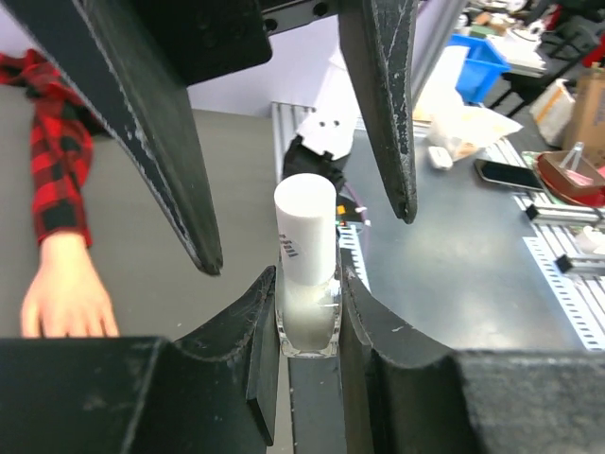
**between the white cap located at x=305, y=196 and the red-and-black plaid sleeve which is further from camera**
The red-and-black plaid sleeve.

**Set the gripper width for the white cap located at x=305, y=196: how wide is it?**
~1.4 cm.

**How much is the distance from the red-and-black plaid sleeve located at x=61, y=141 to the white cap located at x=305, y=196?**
~59.8 cm.

